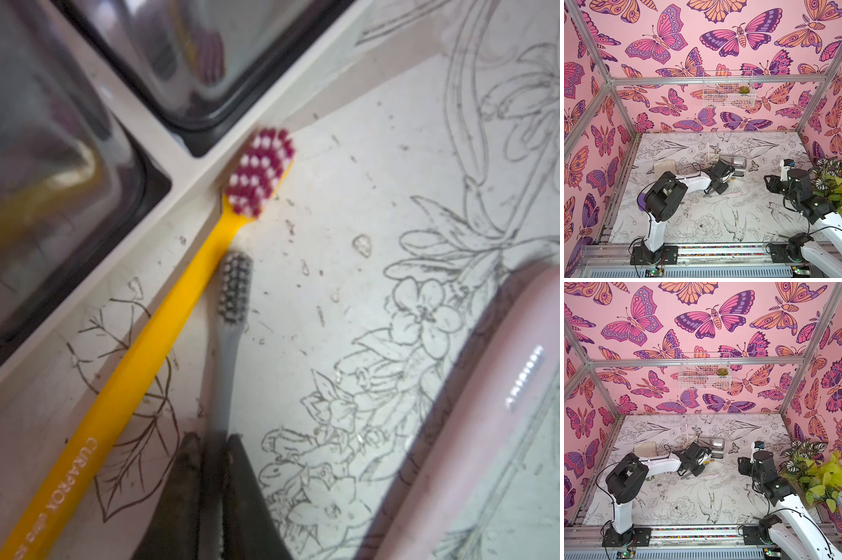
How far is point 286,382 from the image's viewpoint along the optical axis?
0.325 ft

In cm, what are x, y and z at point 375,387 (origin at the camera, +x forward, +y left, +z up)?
(10.4, -2.7, -3.0)

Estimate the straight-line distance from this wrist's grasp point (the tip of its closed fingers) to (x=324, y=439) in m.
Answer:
0.03

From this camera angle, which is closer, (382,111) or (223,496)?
(223,496)

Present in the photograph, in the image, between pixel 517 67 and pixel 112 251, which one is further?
pixel 517 67

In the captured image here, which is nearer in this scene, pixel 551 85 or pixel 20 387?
pixel 20 387

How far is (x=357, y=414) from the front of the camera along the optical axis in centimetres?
10.3

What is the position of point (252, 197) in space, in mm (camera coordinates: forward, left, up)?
(85, 8, 21)

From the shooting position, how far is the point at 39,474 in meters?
0.09

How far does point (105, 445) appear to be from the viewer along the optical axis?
0.09m

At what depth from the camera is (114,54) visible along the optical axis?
71 millimetres

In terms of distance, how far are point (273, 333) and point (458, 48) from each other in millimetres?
99

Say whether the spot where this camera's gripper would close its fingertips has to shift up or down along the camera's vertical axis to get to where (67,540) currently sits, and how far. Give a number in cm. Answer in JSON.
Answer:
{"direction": "down", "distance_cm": 2.8}

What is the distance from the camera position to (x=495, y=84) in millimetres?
109

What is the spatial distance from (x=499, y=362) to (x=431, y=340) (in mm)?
19

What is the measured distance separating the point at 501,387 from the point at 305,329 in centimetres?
5.8

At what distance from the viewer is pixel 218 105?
7.7 centimetres

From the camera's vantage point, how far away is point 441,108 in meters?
0.11

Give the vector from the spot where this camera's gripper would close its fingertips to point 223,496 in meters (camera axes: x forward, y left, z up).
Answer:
(-0.011, -0.005, -0.005)

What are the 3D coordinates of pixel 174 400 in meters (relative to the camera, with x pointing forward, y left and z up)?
(0.093, 0.033, -0.035)

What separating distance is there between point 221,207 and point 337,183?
37mm

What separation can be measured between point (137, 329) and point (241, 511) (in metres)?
0.05

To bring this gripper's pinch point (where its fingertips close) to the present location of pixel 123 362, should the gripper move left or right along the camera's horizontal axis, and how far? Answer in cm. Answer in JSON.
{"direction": "left", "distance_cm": 2.7}

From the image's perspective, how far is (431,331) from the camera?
10.6cm

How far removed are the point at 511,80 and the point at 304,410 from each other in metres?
0.11
